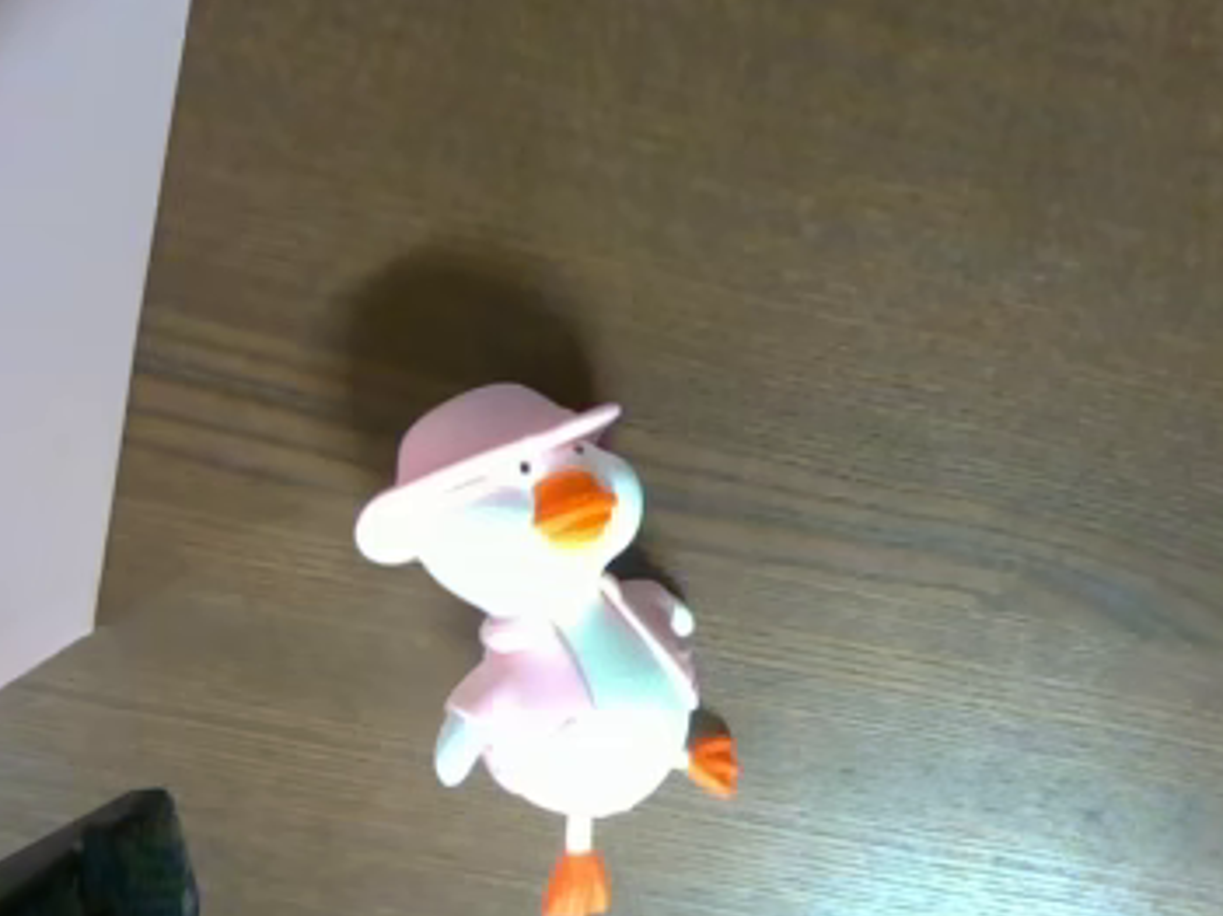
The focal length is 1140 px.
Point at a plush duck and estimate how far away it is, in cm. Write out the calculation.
Pixel: (508, 508)
Opposite edges: (464, 397), (605, 815)
Size in pixels = √((605 − 464)² + (815 − 397)²) = 441 px
True size ≈ 10.2 cm
Depth = focal length × true size ÷ size in pixels = 1140 × 10.2 ÷ 441 = 26.4 cm
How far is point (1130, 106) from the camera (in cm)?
29.8
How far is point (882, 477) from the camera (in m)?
0.30
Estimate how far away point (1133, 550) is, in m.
0.31
